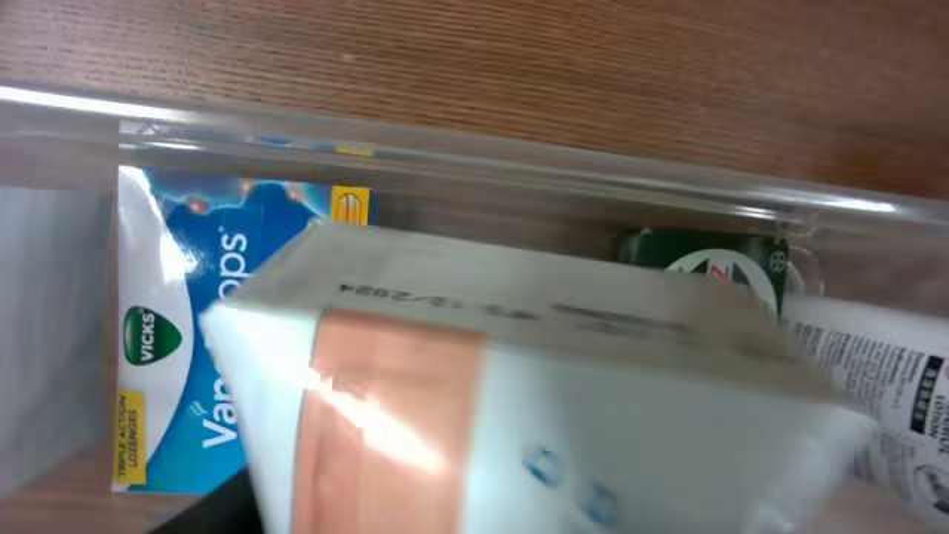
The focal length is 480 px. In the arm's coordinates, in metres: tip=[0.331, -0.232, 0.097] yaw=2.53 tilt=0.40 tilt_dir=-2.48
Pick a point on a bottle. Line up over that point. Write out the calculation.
Bottle: at (878, 347)
Going straight down, the gripper lands at: (442, 331)
Offset right in the picture ≈ 0.136 m
Offset up in the picture ≈ 0.005 m (measured parallel to the ground, though from here the point appears below the landing spot)
Picture right, in the arm's axes = (cos(yaw), sin(yaw)) = (cos(2.53), sin(2.53)) = (-0.819, 0.574)
Picture up, in the arm's axes = (-sin(yaw), cos(yaw)) = (-0.574, -0.819)
Move = offset right × picture right + offset up × picture up = 0.136 × (-0.819, 0.574) + 0.005 × (-0.574, -0.819) = (-0.114, 0.074) m
Target = tip + move = (0.331, -0.232) + (-0.114, 0.074) = (0.217, -0.158) m
Length of the move = √((-0.114)² + 0.074²) = 0.136 m
Lined up already (within 0.02 m)? 0.136 ≥ 0.02, so no
